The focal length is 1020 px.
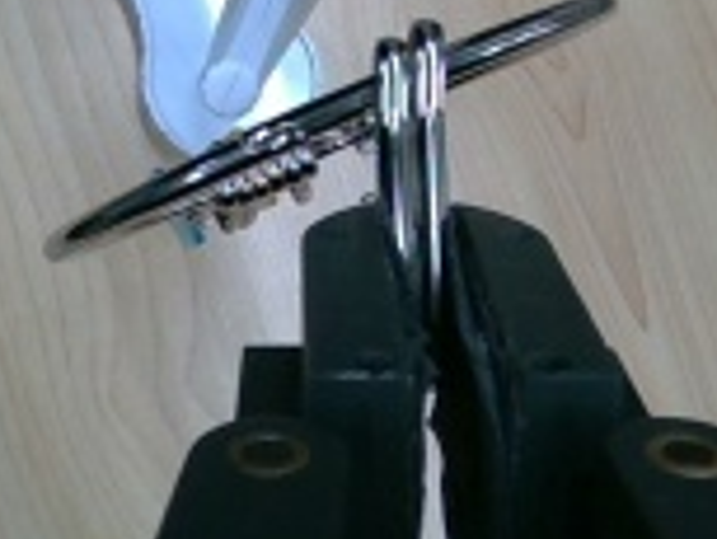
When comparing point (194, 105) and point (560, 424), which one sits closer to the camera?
point (560, 424)

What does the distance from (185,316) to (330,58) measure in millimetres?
100

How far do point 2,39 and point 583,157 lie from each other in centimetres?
20.2

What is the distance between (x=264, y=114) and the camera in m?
0.33

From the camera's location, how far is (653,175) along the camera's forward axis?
0.37 m

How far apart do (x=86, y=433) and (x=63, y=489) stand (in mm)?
19

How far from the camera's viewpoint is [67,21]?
12.81 inches

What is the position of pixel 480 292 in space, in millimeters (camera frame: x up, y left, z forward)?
(-2, -11, 92)

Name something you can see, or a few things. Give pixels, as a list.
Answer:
- key ring (414, 147)

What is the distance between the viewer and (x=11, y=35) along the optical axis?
1.054ft

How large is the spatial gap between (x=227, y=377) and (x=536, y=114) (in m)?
0.14

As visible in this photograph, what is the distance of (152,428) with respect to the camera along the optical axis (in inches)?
12.92

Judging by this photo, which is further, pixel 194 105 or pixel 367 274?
pixel 194 105

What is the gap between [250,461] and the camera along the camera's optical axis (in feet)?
0.24

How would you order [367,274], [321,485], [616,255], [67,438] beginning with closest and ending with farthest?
[321,485] → [367,274] → [67,438] → [616,255]

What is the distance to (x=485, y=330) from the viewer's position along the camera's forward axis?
8.8cm

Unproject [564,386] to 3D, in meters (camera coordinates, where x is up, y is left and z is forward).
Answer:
(-0.009, -0.015, 0.077)

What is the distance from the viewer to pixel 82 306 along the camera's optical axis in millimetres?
324
